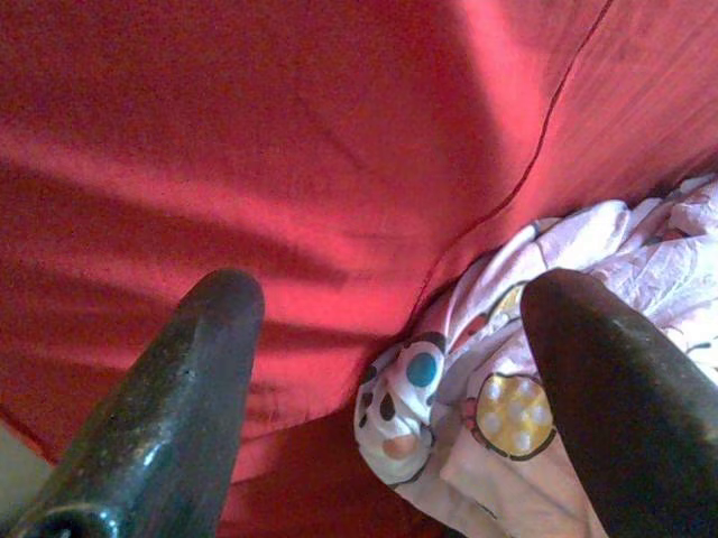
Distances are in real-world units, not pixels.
- How far would I have to move to get from the spot at pixel x=374, y=237 to the spot at pixel x=303, y=158 in a straight line? No need to be exact.
- around 7 cm
- I'd like the distance from the camera to the spot at pixel x=119, y=189. No need to be exact.
- around 11 cm
- How far is the spot at pixel x=640, y=466 away from the spot at pixel x=43, y=358? No need to be exact.
- around 18 cm
